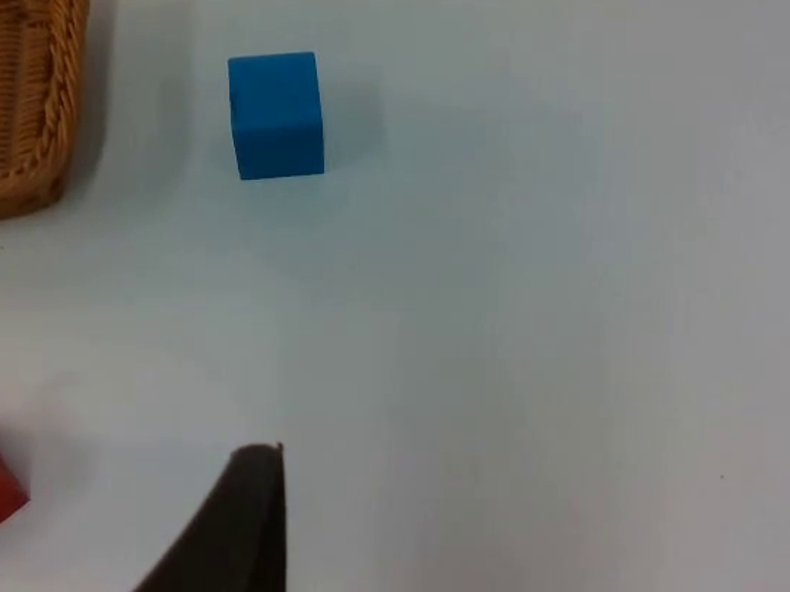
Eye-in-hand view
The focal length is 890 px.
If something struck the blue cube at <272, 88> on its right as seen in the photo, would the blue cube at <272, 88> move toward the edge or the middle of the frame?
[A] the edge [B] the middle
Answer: [A]
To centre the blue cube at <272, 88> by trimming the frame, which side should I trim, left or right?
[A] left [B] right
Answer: [B]
